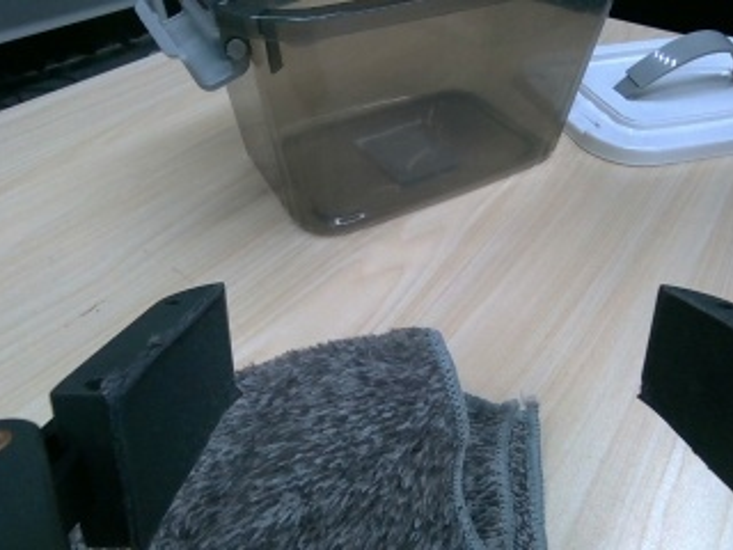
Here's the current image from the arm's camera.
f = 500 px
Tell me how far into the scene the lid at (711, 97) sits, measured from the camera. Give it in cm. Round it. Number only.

37

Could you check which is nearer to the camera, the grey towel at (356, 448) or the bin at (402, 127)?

grey towel

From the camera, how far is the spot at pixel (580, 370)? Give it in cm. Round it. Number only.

22

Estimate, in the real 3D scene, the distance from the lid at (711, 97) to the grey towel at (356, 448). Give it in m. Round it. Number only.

0.40

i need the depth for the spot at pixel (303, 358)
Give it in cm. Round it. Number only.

18

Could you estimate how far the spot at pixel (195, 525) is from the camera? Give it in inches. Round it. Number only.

6

